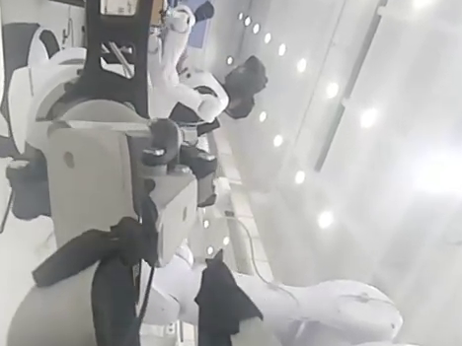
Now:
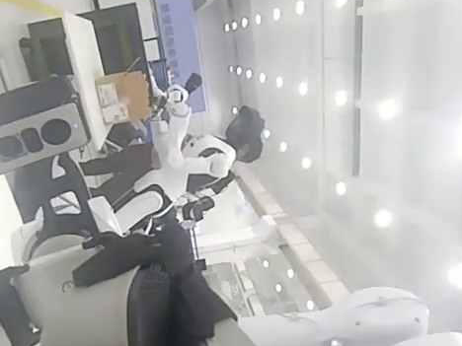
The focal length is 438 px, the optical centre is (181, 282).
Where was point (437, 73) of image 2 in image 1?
[424, 101]
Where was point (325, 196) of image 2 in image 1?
[283, 179]
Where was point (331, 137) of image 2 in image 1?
[309, 124]
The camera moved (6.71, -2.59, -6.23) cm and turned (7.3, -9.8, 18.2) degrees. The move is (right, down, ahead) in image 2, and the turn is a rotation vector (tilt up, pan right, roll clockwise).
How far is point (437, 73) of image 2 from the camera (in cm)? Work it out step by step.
Same point in image 1: (424, 101)
Lens distortion: small
Without the rotation = (424, 101) rotated by (-7.3, 9.8, -18.2) degrees = (447, 67)
Disparity in x = 447 - 437 = 10 px
Pixels from centre = 447 - 181 = 266 px
Depth = (focal length · move right - pixels from centre · move ahead) / disparity = (438 · 6.71 - 266 · (-6.23)) / 10 = (2938.98 - (-1657.18)) / 10 = 4596.16 / 10 = 459.6 cm
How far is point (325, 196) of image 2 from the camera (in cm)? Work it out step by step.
Same point in image 1: (283, 179)
Lens distortion: small
Without the rotation = (283, 179) rotated by (-7.3, 9.8, -18.2) degrees = (331, 193)
Disparity in x = 331 - 325 = 6 px, too small to triangulate
Depth ≈ 642.7 cm
